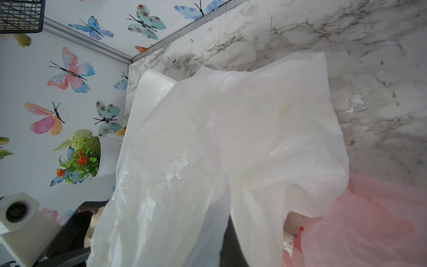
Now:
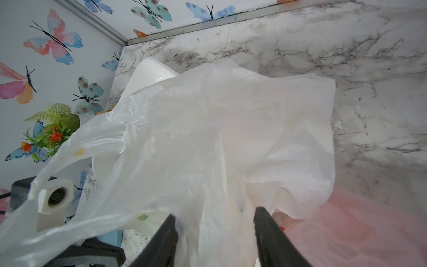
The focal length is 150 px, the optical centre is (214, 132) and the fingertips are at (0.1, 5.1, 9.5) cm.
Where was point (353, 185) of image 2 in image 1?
[387, 170]
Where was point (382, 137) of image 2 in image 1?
[420, 104]
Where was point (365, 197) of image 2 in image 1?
[402, 183]
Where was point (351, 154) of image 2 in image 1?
[379, 132]
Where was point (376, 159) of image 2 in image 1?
[415, 134]
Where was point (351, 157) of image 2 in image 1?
[380, 136]
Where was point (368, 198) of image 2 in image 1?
[405, 185]
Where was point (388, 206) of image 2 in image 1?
out of view
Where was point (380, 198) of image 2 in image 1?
[424, 183]
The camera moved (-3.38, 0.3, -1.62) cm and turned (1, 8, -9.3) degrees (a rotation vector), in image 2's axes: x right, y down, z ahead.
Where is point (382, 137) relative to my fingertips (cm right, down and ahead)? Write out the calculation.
Same point in image 1: (420, 104)
Lens distortion: small
Corrected for the turn = (420, 104) rotated by (-1, -8, 9.3) degrees = (370, 138)
Disparity in x = 370 - 382 = -12 px
Pixels from centre = 370 - 214 = 156 px
Depth = (focal length * move right - pixels from centre * move ahead) / disparity = (150 * (-3.38) - 156 * (-1.62)) / (-12) = (-507 - (-252.72)) / (-12) = -254.28 / (-12) = 21.2 cm
Right of the camera ~ 24.0 cm
Down from the camera ~ 0.7 cm
From the fingertips = (right, down, depth) - fingertips = (24.0, 0.7, 21.2) - (0.1, 5.1, 9.5) = (23.9, -4.4, 11.7) cm
Is that point where the fingertips would close? no
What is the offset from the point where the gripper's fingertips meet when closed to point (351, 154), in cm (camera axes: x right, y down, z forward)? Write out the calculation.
Same point in image 1: (379, 132)
Lens distortion: small
Corrected for the turn = (379, 132) rotated by (-1, -8, 9.3) degrees = (337, 156)
Disparity in x = 337 - 351 = -14 px
Pixels from centre = 337 - 214 = 123 px
Depth = (focal length * move right - pixels from centre * move ahead) / disparity = (150 * (-3.38) - 123 * (-1.62)) / (-14) = (-507 - (-199.26)) / (-14) = -307.74 / (-14) = 22.0 cm
Right of the camera ~ 20.2 cm
Down from the camera ~ 3.0 cm
From the fingertips = (right, down, depth) - fingertips = (20.2, 3.0, 22.0) - (0.1, 5.1, 9.5) = (20.1, -2.1, 12.5) cm
Is that point where the fingertips would close? no
